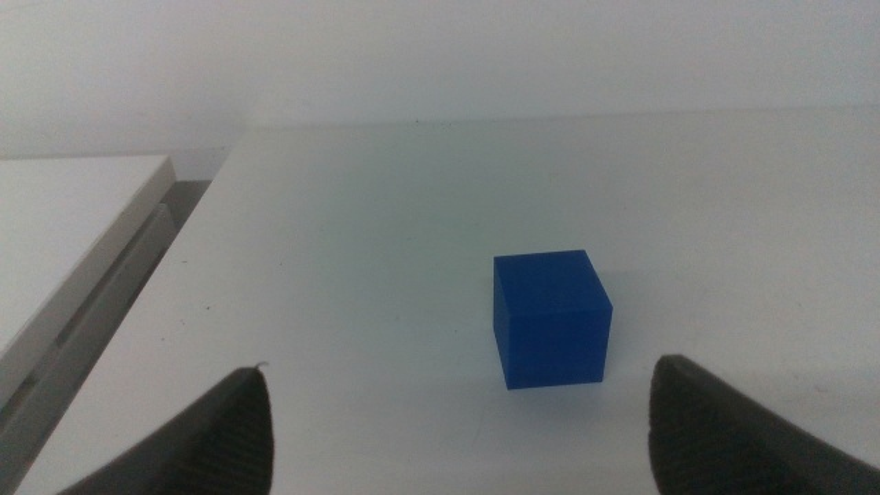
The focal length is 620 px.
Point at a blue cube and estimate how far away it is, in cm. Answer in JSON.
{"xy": [550, 316], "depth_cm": 29.0}
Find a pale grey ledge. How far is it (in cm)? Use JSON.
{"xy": [74, 248], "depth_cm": 44.4}
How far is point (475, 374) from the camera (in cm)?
33.1
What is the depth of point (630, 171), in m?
0.51
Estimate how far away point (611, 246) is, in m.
0.42
